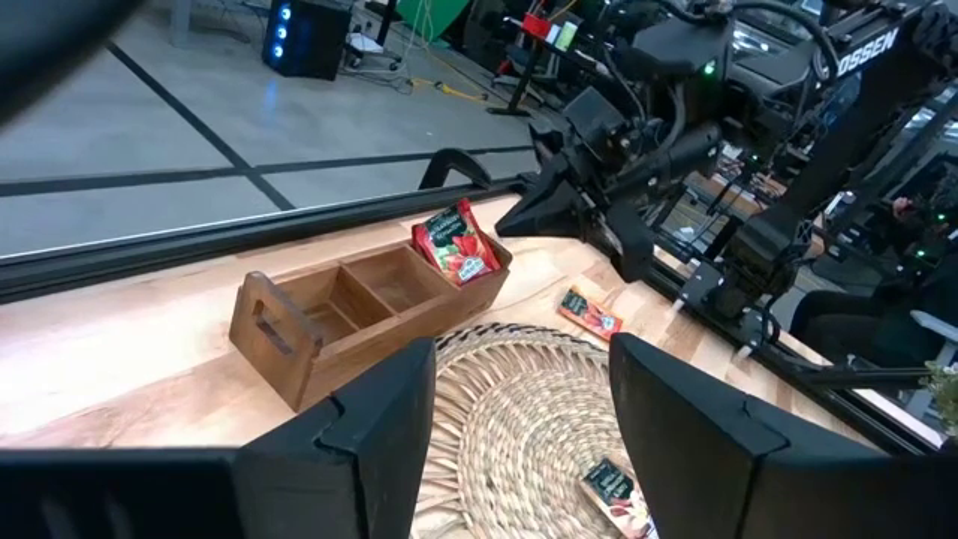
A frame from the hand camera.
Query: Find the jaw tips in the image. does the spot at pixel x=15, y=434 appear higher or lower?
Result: The spot at pixel x=15, y=434 is lower in the image.
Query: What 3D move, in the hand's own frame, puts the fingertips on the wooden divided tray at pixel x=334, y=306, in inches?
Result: Shift 5.1 in left, 4.1 in down and 10.4 in forward.
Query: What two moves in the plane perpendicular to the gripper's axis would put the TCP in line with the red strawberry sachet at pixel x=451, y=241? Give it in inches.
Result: Shift 1.6 in left and 2.9 in down.
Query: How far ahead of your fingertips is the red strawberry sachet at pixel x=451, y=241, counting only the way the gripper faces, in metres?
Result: Roughly 0.346 m.
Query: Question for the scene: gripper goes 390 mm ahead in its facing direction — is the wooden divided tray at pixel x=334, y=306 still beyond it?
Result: No.
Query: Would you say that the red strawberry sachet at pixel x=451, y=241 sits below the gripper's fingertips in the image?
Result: No.
